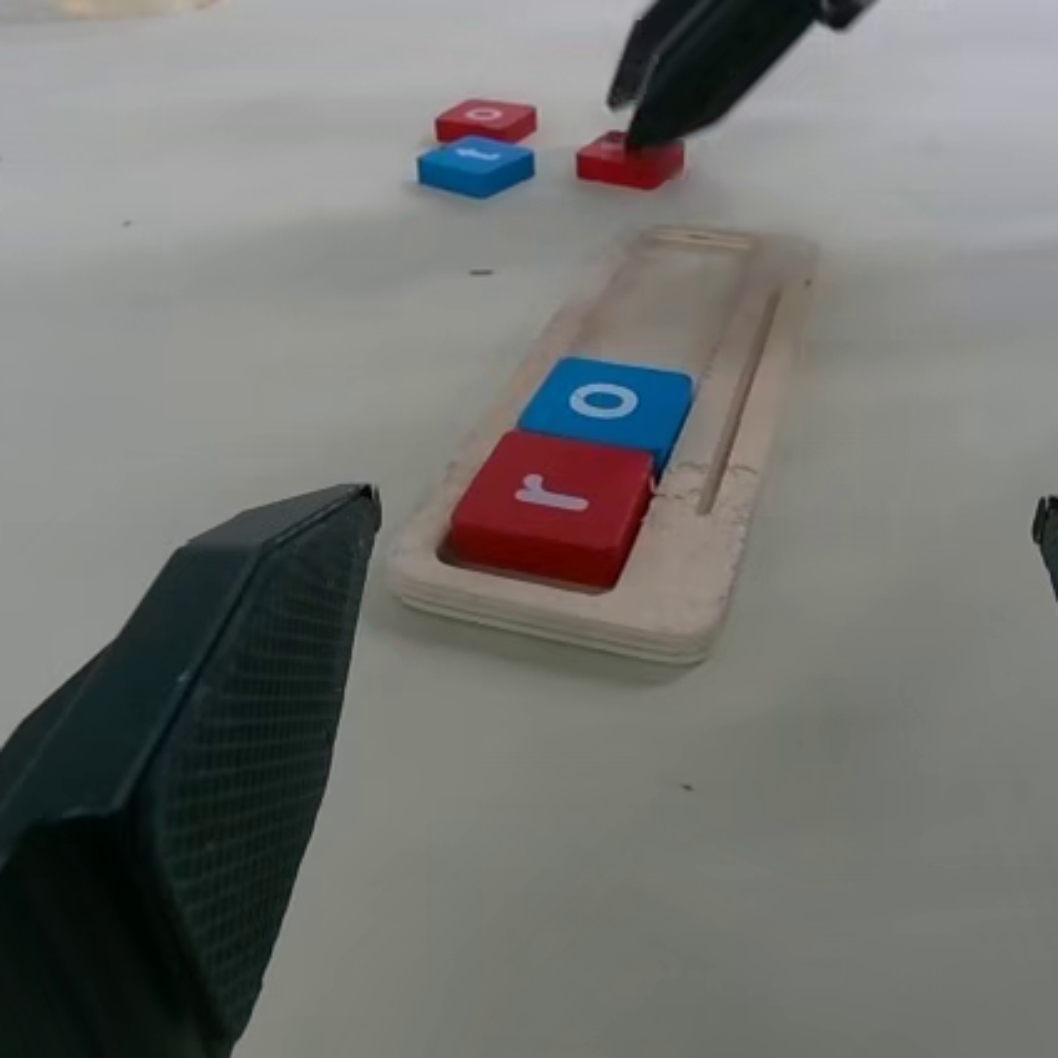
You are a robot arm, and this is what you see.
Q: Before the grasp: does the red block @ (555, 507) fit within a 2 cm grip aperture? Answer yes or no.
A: No.
